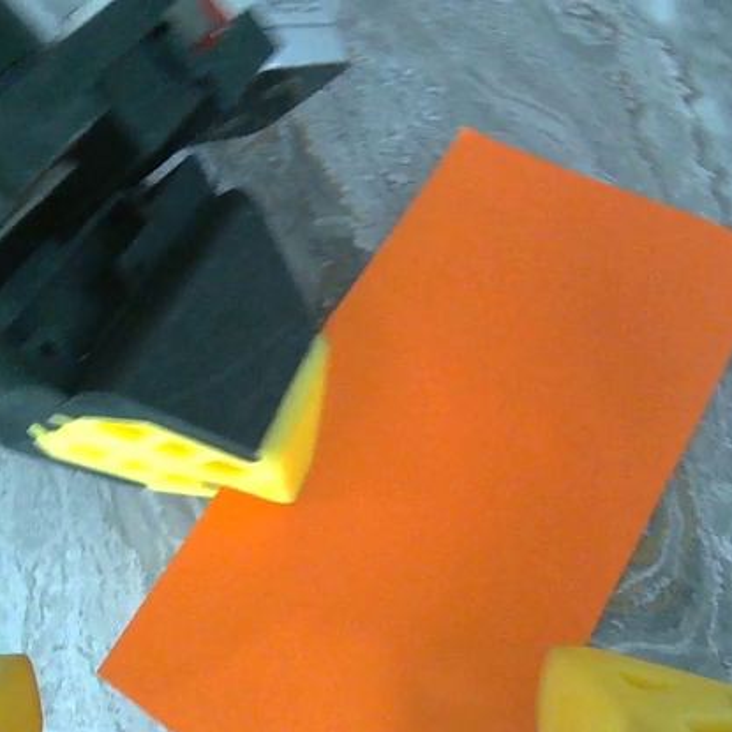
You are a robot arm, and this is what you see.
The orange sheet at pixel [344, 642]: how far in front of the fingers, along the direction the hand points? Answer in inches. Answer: 2.0 inches from the fingertips.
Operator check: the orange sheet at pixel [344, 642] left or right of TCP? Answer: My answer: right.
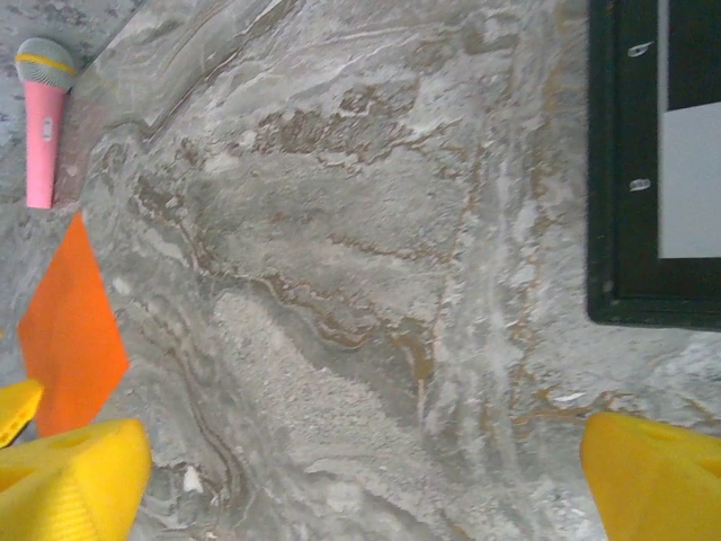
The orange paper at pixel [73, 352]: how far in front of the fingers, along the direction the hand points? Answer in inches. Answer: 11.1 inches from the fingertips.
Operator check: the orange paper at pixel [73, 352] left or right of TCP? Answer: My answer: left.
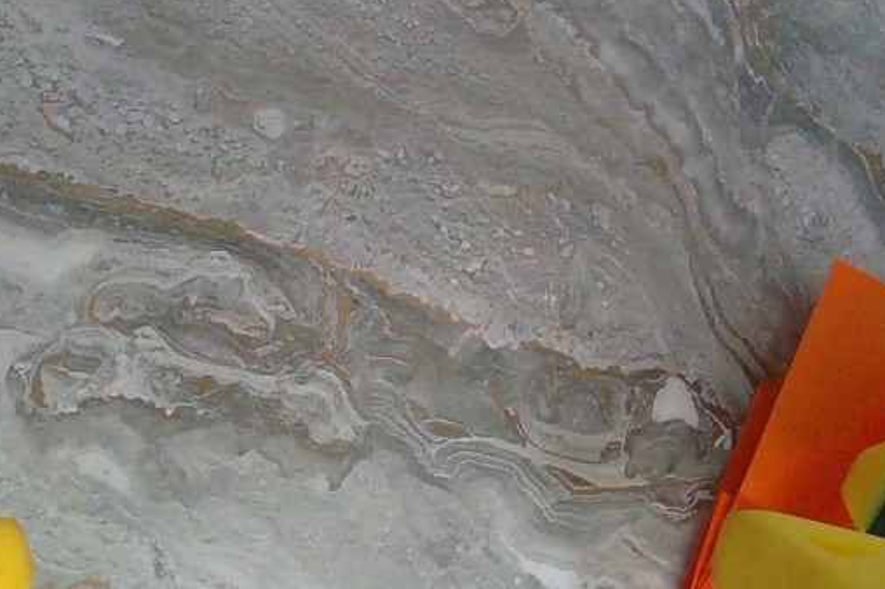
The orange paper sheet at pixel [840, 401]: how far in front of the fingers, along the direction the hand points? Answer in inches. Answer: 6.2 inches from the fingertips.
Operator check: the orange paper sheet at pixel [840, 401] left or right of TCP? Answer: My answer: right.
